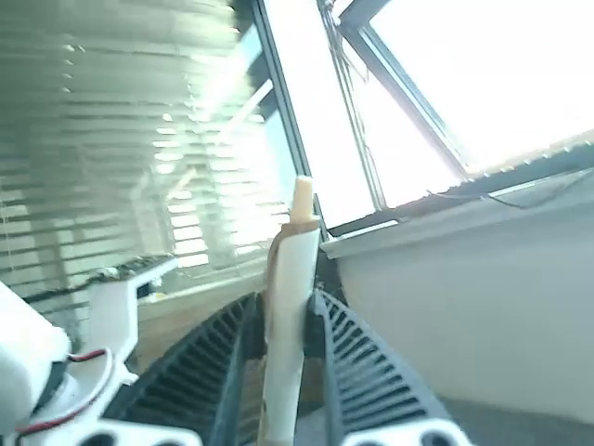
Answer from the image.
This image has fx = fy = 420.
Along the viewing direction, how far away is the pen seen at [289, 270]? A rough figure will do.
Approx. 121 mm.

Has the point at [420, 413] got more than 110 mm of space between it and the camera? True or false?
False.

Give me the depth of the point at [201, 408]. A rough figure will do.
Approx. 83 mm.

